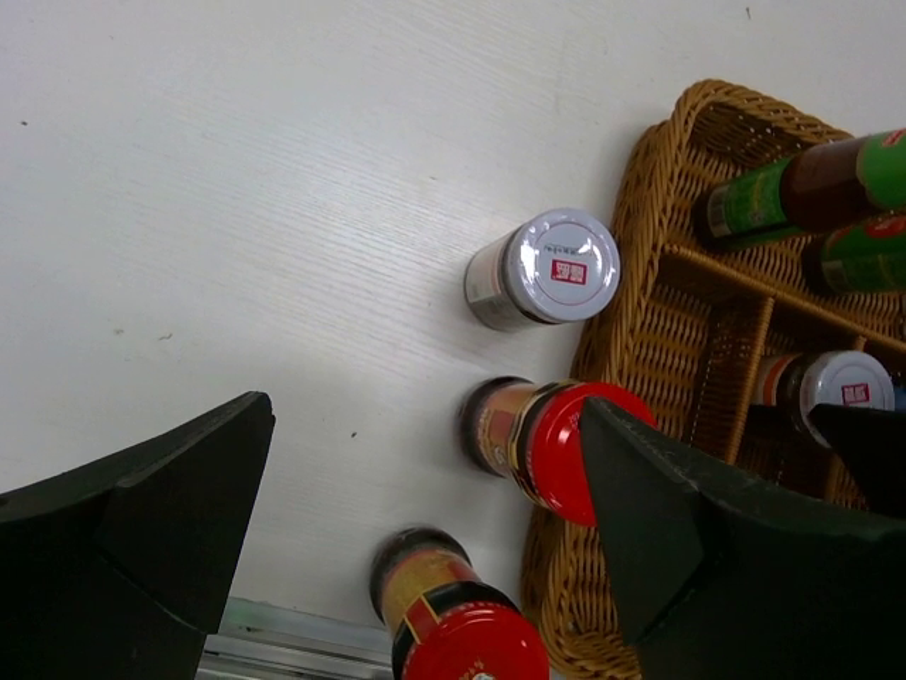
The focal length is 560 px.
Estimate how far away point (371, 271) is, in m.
0.363
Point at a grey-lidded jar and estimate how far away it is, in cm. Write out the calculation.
Position in the image: (552, 272)
Edges: (519, 228), (566, 322)
Size in the image = sqrt((566 - 519)^2 + (322 - 228)^2) = 105 px
True size ≈ 5.5 cm
Distance from the camera = focal length * true size / size in the image = 560 * 5.5 / 105 = 29.3 cm
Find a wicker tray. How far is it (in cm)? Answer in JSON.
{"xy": [690, 325], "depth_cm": 41.5}
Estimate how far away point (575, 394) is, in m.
0.251
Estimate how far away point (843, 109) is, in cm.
46.8
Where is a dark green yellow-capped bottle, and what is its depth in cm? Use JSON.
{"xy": [838, 184], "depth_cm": 30.7}
